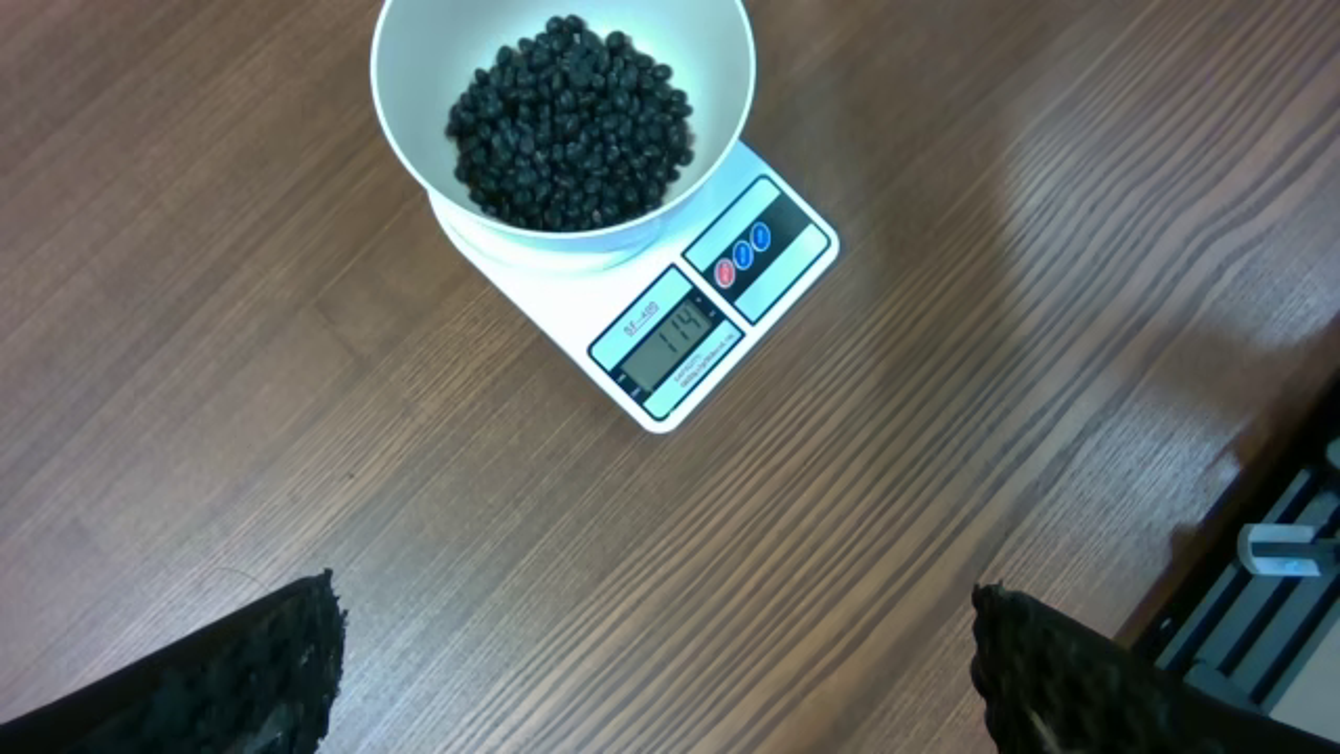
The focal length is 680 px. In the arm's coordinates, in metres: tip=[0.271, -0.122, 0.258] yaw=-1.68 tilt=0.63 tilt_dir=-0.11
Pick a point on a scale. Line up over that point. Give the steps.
Scale: pixel (658, 313)
Where the gripper would land: (665, 531)
Offset right in the picture ≈ -0.005 m
Offset up in the picture ≈ 0.113 m
Picture right, in the arm's axes = (cos(yaw), sin(yaw)) = (cos(-1.68), sin(-1.68)) = (-0.109, -0.994)
Picture up, in the arm's axes = (-sin(yaw), cos(yaw)) = (0.994, -0.109)
Move = offset right × picture right + offset up × picture up = -0.005 × (-0.109, -0.994) + 0.113 × (0.994, -0.109) = (0.113, -0.007) m
Target = tip + move = (0.271, -0.122) + (0.113, -0.007) = (0.384, -0.129) m
Length of the move = √(0.113² + (-0.007)²) = 0.113 m
Lined up to begin with (within 0.02 m)? 0.113 ≥ 0.02, so no
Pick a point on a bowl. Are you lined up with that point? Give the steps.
Bowl: pixel (440, 38)
Where the gripper would land: (665, 531)
Offset right in the picture ≈ -0.111 m
Offset up in the picture ≈ 0.233 m
Picture right, in the arm's axes = (cos(yaw), sin(yaw)) = (cos(-1.68), sin(-1.68)) = (-0.109, -0.994)
Picture up, in the arm's axes = (-sin(yaw), cos(yaw)) = (0.994, -0.109)
Move = offset right × picture right + offset up × picture up = -0.111 × (-0.109, -0.994) + 0.233 × (0.994, -0.109) = (0.244, 0.085) m
Target = tip + move = (0.271, -0.122) + (0.244, 0.085) = (0.515, -0.037) m
Length of the move = √(0.244² + 0.085²) = 0.258 m
Lined up (within 0.02 m)? 0.258 ≥ 0.02, so no
